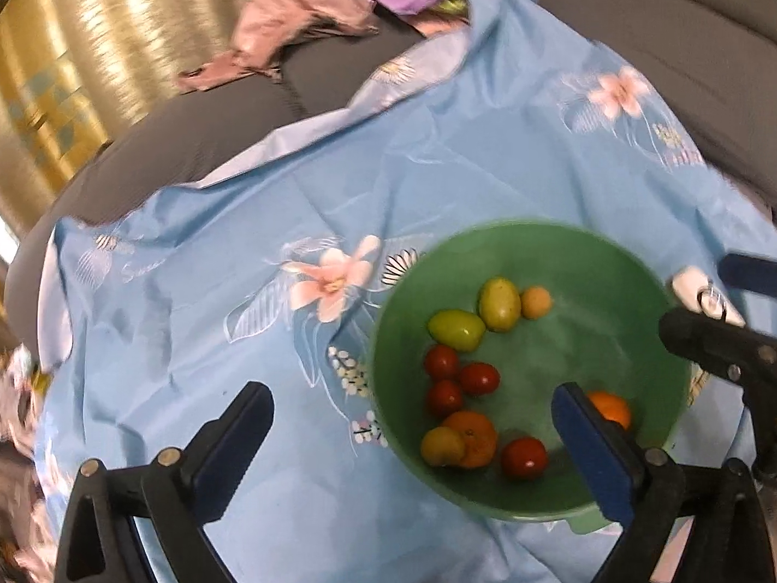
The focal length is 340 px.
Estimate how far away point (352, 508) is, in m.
0.206
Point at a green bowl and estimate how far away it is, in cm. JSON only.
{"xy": [595, 338], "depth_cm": 24.3}
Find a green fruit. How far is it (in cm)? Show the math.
Location: (459, 330)
Opposite edges: (432, 317), (481, 339)
Apparent size = √((481 − 432)² + (339 − 317)²) = 54 px
Actual size ≈ 4.2 cm
Distance from the camera = focal length × actual size / apparent size = 340 × 4.2 / 54 = 26.4 cm
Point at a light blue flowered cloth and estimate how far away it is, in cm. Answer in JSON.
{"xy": [328, 528], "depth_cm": 19.8}
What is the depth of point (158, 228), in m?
0.397
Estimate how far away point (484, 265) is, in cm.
26.4
